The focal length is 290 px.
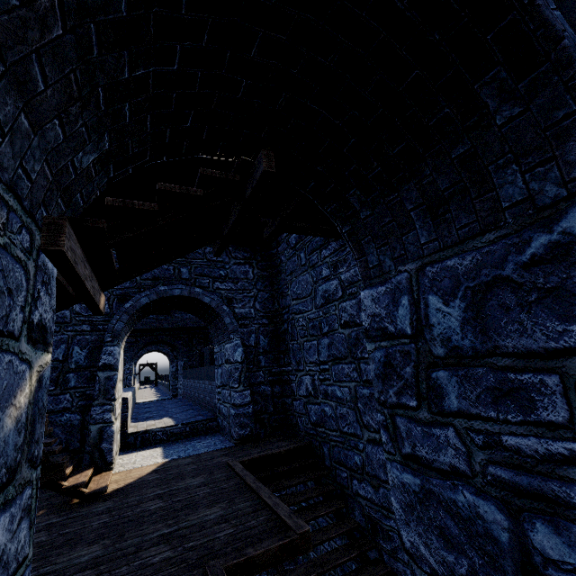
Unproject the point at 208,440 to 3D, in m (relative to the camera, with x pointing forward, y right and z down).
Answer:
(8.53, -2.36, 4.52)

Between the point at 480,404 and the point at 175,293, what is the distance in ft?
24.6

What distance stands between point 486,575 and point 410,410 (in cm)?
114

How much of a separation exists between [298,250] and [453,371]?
6128 millimetres

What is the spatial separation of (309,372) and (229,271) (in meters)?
3.91

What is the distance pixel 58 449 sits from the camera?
449 cm

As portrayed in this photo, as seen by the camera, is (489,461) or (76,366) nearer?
(489,461)

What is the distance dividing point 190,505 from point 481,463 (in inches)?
172

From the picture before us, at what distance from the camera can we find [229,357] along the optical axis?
8.36 meters

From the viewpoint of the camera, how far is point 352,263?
235 inches

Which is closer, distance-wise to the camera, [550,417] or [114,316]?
[550,417]

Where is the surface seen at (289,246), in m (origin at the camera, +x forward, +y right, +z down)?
(8.62, 0.04, -1.25)

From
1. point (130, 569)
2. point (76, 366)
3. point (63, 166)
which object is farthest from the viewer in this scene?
point (76, 366)

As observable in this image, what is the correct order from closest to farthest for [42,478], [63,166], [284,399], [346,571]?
[63,166]
[42,478]
[346,571]
[284,399]

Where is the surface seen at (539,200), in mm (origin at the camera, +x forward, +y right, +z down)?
(1820, 1590, -555)

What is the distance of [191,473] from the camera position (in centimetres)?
590

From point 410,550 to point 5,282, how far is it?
12.0 feet

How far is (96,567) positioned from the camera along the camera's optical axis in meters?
3.25

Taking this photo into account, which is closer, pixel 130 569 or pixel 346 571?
pixel 130 569

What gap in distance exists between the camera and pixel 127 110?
6.24ft

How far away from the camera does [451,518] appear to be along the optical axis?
2301 mm

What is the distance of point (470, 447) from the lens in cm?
218

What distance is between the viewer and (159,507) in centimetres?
458
